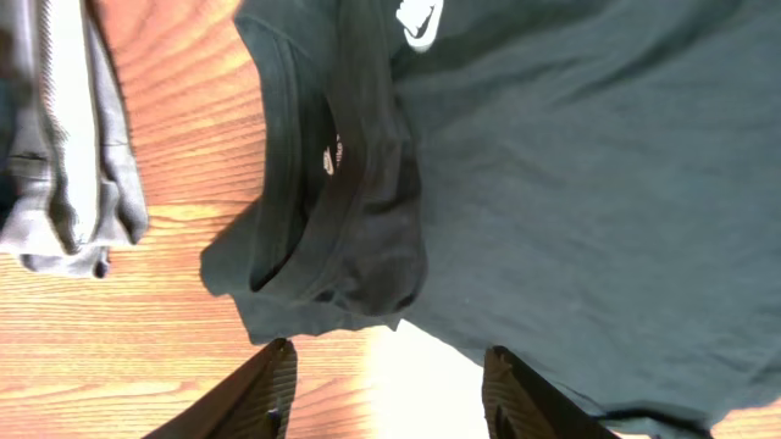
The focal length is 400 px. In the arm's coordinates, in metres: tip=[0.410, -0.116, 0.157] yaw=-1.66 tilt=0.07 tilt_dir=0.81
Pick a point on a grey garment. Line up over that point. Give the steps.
Grey garment: at (64, 227)
Where the gripper would land: (405, 172)
Offset right in the image ≈ -0.200 m
Offset up in the image ≈ -0.030 m
Image right, in the arm's axes = (cos(yaw), sin(yaw)) = (cos(-1.66), sin(-1.66)) = (-0.089, -0.996)
Image up, in the arm's axes = (-sin(yaw), cos(yaw)) = (0.996, -0.089)
Move = offset right × image right + offset up × image up = -0.200 × (-0.089, -0.996) + (-0.030) × (0.996, -0.089) = (-0.012, 0.202) m
Goal = tip + move = (0.410, -0.116) + (-0.012, 0.202) = (0.398, 0.086) m
Length of the move = √((-0.012)² + 0.202²) = 0.202 m
Lined up to begin with (within 0.02 m)? 0.202 ≥ 0.02, so no
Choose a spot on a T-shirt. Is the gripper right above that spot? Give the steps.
T-shirt: at (590, 107)
Where the gripper would land: (405, 172)
Offset right in the image ≈ 0.103 m
Offset up in the image ≈ 0.038 m
Image right, in the arm's axes = (cos(yaw), sin(yaw)) = (cos(-1.66), sin(-1.66)) = (-0.089, -0.996)
Image up, in the arm's axes = (-sin(yaw), cos(yaw)) = (0.996, -0.089)
Move = offset right × image right + offset up × image up = 0.103 × (-0.089, -0.996) + 0.038 × (0.996, -0.089) = (0.029, -0.106) m
Goal = tip + move = (0.410, -0.116) + (0.029, -0.106) = (0.439, -0.222) m
Length of the move = √(0.029² + (-0.106)²) = 0.110 m
Lined up (within 0.02 m)? 0.110 ≥ 0.02, so no
